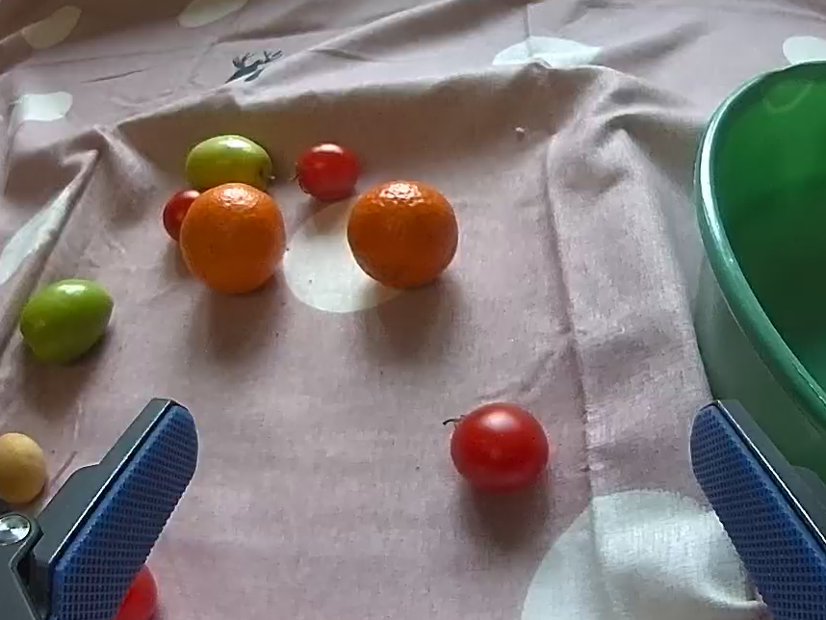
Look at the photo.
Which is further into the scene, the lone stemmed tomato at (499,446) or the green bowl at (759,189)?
I'd go with the green bowl.
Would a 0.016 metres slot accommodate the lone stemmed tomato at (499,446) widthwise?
nope
